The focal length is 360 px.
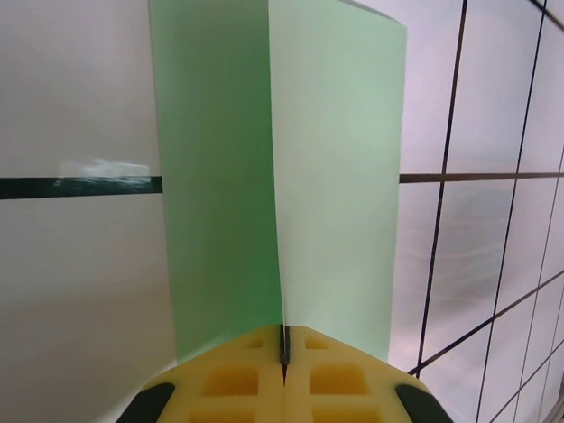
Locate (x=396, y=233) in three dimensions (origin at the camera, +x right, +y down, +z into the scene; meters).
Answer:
(0.046, 0.009, 0.143)

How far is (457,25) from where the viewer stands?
156 millimetres

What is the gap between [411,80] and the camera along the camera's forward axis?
0.462 feet

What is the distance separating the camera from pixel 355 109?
0.11m

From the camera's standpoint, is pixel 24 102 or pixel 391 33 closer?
pixel 24 102

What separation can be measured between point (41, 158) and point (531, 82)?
0.872 feet

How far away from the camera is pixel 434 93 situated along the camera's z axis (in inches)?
6.03

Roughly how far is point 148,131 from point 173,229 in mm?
24

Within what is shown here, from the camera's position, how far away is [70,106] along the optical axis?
70 mm

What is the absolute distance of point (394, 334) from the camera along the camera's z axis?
165mm

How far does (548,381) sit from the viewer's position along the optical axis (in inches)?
15.96

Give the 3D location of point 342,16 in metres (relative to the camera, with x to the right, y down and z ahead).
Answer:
(0.017, -0.054, 0.098)

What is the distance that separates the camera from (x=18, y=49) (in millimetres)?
63

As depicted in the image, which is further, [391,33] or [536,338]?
[536,338]

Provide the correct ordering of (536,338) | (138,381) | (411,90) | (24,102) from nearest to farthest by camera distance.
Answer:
(24,102) → (138,381) → (411,90) → (536,338)

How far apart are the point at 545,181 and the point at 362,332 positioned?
237 millimetres

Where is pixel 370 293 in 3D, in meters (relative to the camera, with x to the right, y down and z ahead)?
(0.032, 0.030, 0.130)

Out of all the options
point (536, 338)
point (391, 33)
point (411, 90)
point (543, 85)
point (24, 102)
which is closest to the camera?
point (24, 102)

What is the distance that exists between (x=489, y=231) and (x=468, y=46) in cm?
11.1

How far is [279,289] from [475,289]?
7.02 inches

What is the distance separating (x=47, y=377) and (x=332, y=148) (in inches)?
3.44

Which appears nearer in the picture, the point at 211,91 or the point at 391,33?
the point at 211,91

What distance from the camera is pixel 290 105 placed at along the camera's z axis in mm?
85
